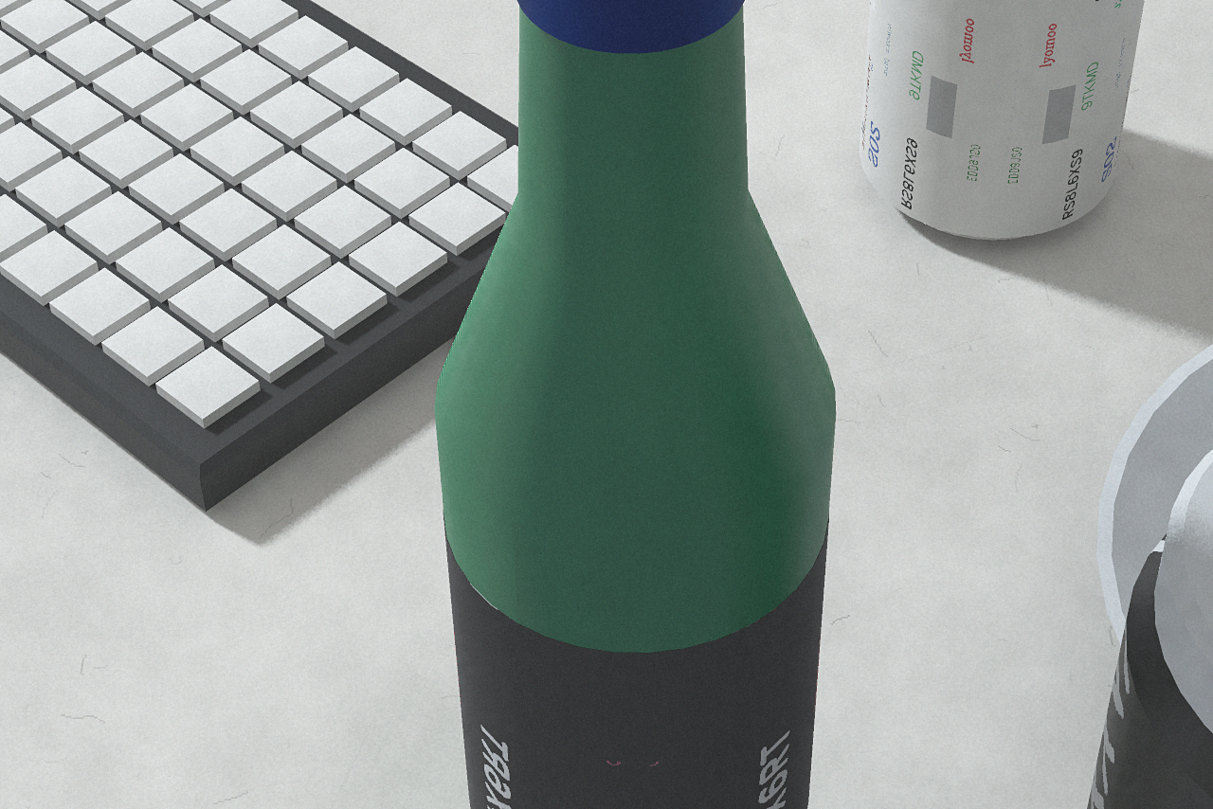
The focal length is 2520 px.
[request] Which is nearest the camera out of point [219, 631] and point [767, 15]? Use a full sentence.
[reply] Between point [219, 631] and point [767, 15], the one more in the foreground is point [219, 631].
[request] How far from the camera would you say point [163, 406] is (millimeters)? Use a full sentence.
[reply] The distance between the lens and point [163, 406] is 550 millimeters.
[request] I want to know how far point [814, 658] is from the camera. Use millimeters. Use a full sentence.
[reply] The distance between the lens and point [814, 658] is 405 millimeters.
[request] How far does point [759, 364] lie from the point of view of this shot (millimeters)? Use a full sentence.
[reply] Relative to the camera, point [759, 364] sits at a depth of 351 millimeters.
[request] Now find how far point [304, 134] is from point [163, 406]. Use millimeters. Use a full sentence.
[reply] The direct distance between point [163, 406] and point [304, 134] works out to 93 millimeters.
